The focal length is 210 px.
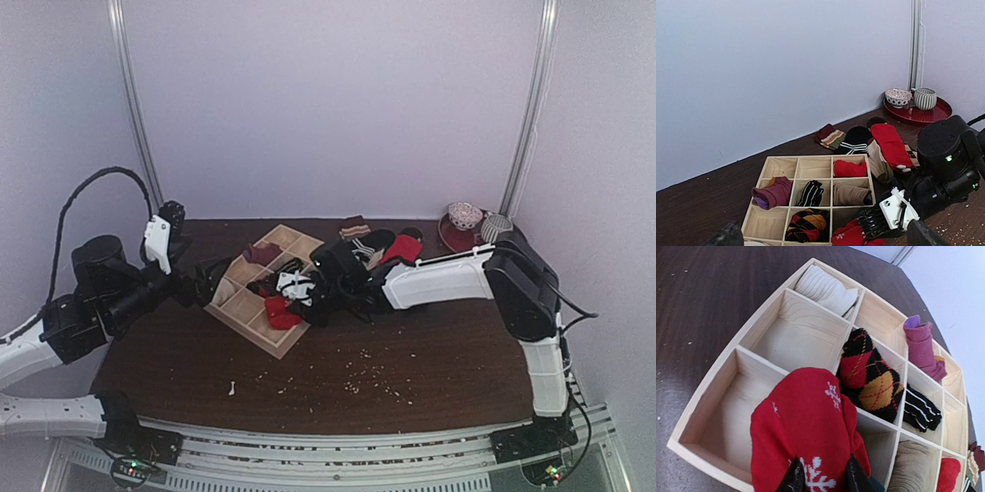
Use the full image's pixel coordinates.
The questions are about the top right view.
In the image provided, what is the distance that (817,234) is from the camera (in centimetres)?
34.0

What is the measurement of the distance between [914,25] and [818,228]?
893 mm

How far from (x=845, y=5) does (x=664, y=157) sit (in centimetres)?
76.0

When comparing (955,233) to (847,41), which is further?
(847,41)

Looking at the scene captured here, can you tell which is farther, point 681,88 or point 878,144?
point 878,144

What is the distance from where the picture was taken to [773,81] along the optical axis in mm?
606

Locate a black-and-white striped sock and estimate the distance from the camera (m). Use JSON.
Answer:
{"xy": [856, 140], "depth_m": 0.636}

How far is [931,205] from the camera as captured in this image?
24.0cm

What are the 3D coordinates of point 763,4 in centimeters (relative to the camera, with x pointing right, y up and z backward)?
(-15.8, 33.2, -49.5)

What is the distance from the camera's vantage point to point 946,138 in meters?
0.205

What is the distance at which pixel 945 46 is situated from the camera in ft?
2.386

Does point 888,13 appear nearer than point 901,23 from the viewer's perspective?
Yes

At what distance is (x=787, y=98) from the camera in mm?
652

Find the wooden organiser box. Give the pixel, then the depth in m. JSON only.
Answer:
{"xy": [766, 222], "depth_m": 0.418}

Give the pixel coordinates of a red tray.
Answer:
(928,119)

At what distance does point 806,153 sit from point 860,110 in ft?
1.050

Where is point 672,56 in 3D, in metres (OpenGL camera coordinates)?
(-0.384, 0.177, -0.425)

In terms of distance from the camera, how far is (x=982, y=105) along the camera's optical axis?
65.3 cm

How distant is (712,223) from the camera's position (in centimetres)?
41.4

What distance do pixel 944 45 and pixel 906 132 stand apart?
43.6 cm

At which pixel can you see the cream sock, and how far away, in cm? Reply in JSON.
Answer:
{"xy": [875, 162], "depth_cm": 53.1}
